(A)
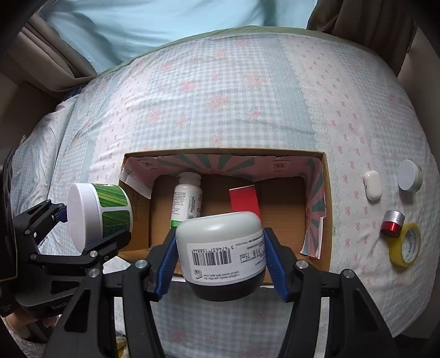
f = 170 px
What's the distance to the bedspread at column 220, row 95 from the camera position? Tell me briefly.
13.7 inches, roughly.
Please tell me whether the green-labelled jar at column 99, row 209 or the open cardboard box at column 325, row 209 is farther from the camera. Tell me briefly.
Looks like the open cardboard box.
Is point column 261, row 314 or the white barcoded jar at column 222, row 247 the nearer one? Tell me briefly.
Going with the white barcoded jar at column 222, row 247.
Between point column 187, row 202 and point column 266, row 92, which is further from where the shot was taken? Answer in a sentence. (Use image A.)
Point column 266, row 92 sits farther back.
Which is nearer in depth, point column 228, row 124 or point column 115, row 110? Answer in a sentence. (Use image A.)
That's point column 228, row 124.
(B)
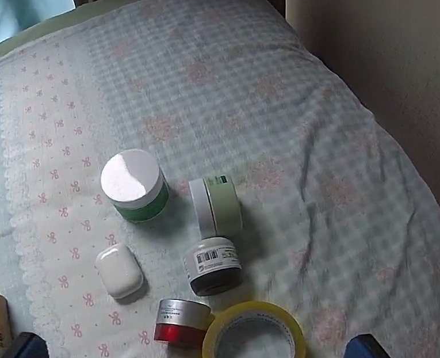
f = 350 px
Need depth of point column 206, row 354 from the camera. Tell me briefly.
Looks like 11.5 inches.
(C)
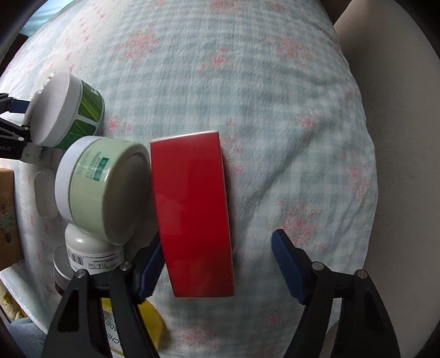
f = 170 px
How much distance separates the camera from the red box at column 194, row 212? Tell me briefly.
Approximately 3.4 inches.
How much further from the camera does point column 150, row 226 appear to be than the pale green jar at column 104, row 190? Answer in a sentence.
My estimate is 2.4 inches.
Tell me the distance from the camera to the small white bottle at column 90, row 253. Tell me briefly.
Around 3.5 inches.
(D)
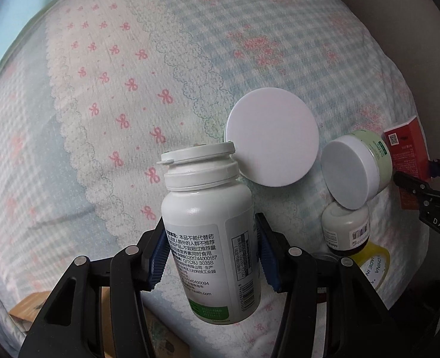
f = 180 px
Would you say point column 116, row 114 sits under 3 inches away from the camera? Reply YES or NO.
NO
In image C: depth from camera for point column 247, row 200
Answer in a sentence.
The camera is 5.0 inches from point column 247, row 200.
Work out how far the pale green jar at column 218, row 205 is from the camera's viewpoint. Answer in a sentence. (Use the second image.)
The depth is 13.5 inches.
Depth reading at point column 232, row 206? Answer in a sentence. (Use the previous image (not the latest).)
The depth is 4.9 inches.
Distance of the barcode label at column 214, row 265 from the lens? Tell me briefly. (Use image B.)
Roughly 12.9 inches from the viewpoint.
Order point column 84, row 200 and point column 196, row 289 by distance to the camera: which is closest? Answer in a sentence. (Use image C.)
Point column 84, row 200 sits closer.
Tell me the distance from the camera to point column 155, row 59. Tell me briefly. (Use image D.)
Somewhere near 5.8 inches.
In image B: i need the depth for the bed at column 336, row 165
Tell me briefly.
Maybe 16.8 inches.
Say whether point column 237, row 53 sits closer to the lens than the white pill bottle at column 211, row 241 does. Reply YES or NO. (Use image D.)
NO
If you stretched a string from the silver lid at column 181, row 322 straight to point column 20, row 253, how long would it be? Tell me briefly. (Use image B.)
About 9.4 inches.
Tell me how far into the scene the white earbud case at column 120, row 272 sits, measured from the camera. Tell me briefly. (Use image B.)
Roughly 14.1 inches.
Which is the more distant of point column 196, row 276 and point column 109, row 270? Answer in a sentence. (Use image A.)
The more distant is point column 109, row 270.
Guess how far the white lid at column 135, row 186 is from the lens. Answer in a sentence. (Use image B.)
The depth is 14.6 inches.
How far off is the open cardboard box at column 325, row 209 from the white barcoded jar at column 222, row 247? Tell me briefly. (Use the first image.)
Around 6.5 inches.
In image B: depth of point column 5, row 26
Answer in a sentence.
It's about 32.1 inches away.
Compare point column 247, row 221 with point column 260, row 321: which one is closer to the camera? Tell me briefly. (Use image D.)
Point column 247, row 221.
